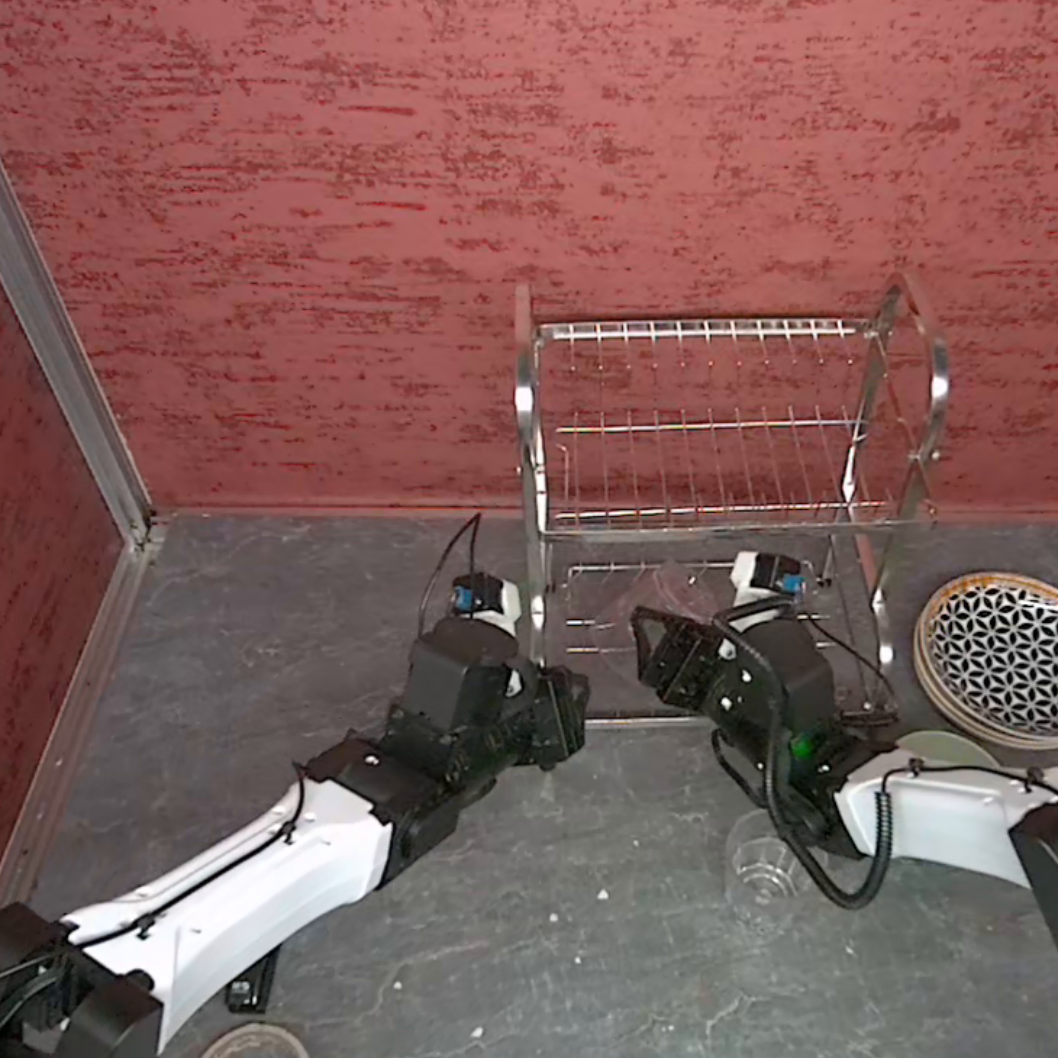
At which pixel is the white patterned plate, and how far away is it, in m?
(990, 648), 1.090 m
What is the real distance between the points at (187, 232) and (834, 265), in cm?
61.4
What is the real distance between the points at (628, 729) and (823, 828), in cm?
34.0
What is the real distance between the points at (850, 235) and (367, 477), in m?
0.596
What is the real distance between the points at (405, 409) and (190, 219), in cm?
27.7
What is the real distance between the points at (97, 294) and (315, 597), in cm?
37.1
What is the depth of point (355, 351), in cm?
108.7
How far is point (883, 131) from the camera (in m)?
0.904
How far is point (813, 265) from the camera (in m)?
1.006
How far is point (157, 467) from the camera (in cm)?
121.7
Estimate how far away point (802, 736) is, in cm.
74.7
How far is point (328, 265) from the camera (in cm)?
101.6
